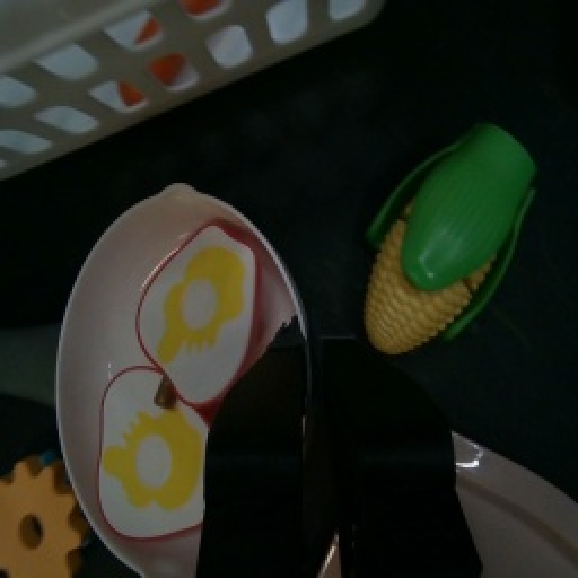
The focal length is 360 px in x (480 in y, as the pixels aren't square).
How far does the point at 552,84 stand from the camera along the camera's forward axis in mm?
172

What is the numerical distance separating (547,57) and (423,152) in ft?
0.224

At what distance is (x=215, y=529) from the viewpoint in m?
0.069

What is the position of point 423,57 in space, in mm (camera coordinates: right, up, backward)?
(69, 89, -182)

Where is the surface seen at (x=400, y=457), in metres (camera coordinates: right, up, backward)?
(0.022, -0.026, -0.071)

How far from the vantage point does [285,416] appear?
3.11 inches

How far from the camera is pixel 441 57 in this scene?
0.181m

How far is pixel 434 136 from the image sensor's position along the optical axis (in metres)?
0.179

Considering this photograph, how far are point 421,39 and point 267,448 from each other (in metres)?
0.180

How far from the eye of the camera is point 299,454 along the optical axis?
72mm

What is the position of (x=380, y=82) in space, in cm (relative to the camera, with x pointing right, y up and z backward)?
(4.7, 8.0, -18.5)

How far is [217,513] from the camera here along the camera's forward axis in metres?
0.071

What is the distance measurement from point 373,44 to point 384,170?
5.2cm

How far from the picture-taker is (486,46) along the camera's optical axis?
178 millimetres

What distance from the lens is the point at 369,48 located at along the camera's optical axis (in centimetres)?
18.6
